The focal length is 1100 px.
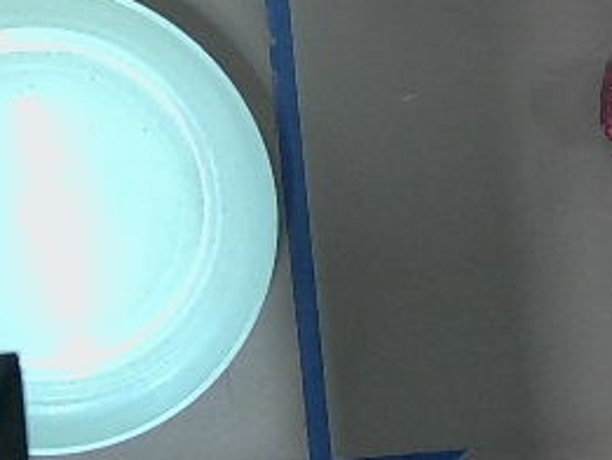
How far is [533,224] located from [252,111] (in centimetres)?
12.8

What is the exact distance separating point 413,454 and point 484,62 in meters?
0.176

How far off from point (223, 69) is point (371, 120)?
6.5 centimetres

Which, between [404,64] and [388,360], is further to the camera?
[388,360]

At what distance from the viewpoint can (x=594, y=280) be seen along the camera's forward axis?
1.568ft

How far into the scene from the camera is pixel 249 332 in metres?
0.455

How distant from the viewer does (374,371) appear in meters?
0.486

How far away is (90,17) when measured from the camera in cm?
42.2

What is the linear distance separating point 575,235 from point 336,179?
10.5 cm

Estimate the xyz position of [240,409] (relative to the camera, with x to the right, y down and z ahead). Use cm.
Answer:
(-2.9, 7.8, 48.9)

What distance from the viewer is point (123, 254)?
460 millimetres

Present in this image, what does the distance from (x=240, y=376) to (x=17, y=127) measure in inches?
5.65

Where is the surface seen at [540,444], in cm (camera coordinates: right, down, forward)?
(10.3, 9.4, 49.9)

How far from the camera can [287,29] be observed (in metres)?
0.442

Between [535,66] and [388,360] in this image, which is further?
[388,360]

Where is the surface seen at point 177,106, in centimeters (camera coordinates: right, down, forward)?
(-5.2, -5.0, 43.8)

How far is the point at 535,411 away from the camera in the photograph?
0.494m

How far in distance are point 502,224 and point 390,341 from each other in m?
0.070

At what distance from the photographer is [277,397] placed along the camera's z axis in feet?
1.600

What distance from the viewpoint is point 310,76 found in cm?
44.8
